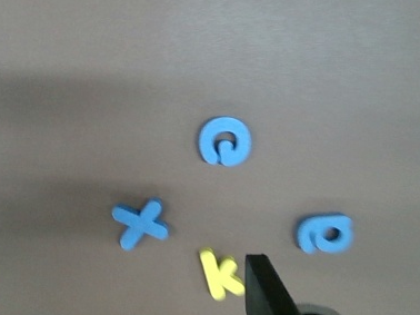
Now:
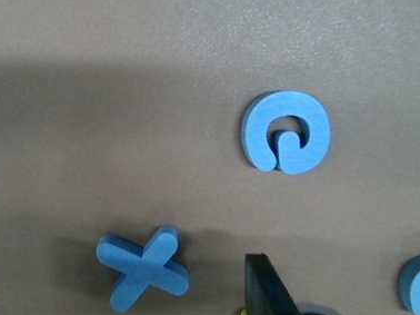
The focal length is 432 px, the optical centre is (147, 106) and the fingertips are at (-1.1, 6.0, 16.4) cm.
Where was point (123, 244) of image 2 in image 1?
[127, 208]
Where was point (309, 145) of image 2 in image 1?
[238, 149]
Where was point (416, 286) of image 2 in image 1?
[304, 233]
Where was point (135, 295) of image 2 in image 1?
[135, 239]
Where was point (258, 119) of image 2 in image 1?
[207, 133]
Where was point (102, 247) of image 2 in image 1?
[115, 210]
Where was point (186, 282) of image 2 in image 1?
[165, 230]
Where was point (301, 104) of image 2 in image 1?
[233, 125]
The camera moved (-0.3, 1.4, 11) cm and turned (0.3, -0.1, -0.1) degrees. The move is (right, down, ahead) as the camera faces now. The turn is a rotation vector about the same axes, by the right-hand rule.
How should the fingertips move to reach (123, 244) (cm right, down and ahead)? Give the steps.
In image 1: (127, 208)
Lens distortion: small
Without the rotation = (127, 208) rotated by (-0.3, 0.1, 0.1) degrees = (128, 210)
Disparity in y = 210 - 244 = -34 px
Pixels from centre = 210 - 106 = 104 px
Depth = (focal length · move down - pixels from centre · move ahead) / disparity = (432 · 1.4 - 104 · 11) / (-34) = (604.8 - 1144) / (-34) = -539.2 / (-34) = 15.9 cm
Right of the camera = (x - centre x) · depth / focal length = (123 - 147) · 15.9 / 432 = -0.9 cm
Down from the camera = (y - centre y) · depth / focal length = (244 - 106) · 15.9 / 432 = 5.1 cm
From the fingertips = (right, down, depth) - fingertips = (-0.9, 5.1, 15.9) - (-1.1, 6.0, 16.4) = (0.2, -0.9, -0.5) cm
If I closed now, would that point be between the fingertips? yes
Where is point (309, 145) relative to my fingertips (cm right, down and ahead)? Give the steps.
In image 1: (238, 149)
Lens distortion: small
Without the rotation = (238, 149) rotated by (-0.3, 0.1, 0.1) degrees = (239, 151)
Disparity in x = 239 - 309 = -70 px
Pixels from centre = 239 - 147 = 92 px
Depth = (focal length · move right - pixels from centre · move ahead) / disparity = (432 · (-0.3) - 92 · 11) / (-70) = (-129.6 - 1012) / (-70) = -1141.6 / (-70) = 16.3 cm
Right of the camera = (x - centre x) · depth / focal length = (309 - 147) · 16.3 / 432 = 6.1 cm
Down from the camera = (y - centre y) · depth / focal length = (145 - 106) · 16.3 / 432 = 1.5 cm
From the fingertips = (right, down, depth) - fingertips = (6.1, 1.5, 16.3) - (-1.1, 6.0, 16.4) = (7.2, -4.5, -0.1) cm
If I closed now, would that point be between the fingertips? no
